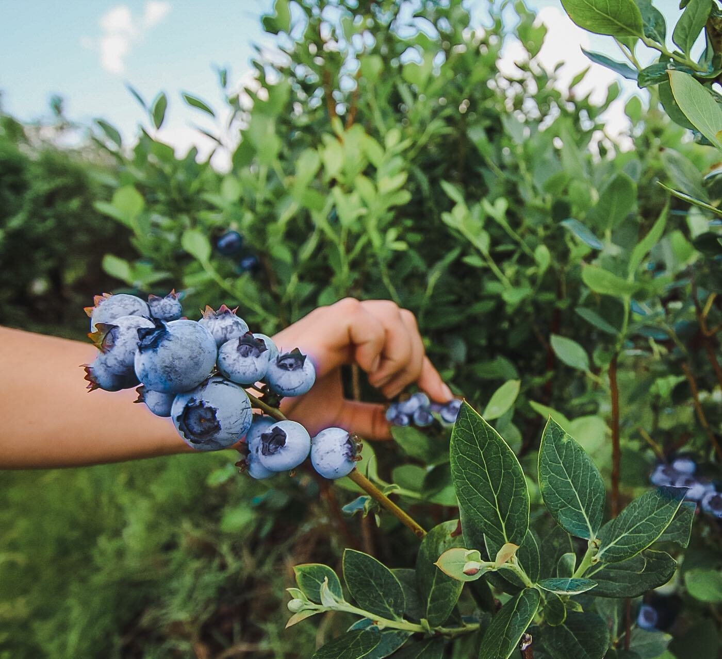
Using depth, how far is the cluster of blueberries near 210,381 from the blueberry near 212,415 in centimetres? 0.7 centimetres
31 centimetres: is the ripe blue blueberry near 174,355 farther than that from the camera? No
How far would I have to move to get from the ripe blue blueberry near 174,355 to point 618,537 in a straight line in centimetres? 10.5 centimetres
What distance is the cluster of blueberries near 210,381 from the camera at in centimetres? 14.2 centimetres
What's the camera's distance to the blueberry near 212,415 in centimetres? 13.8 centimetres
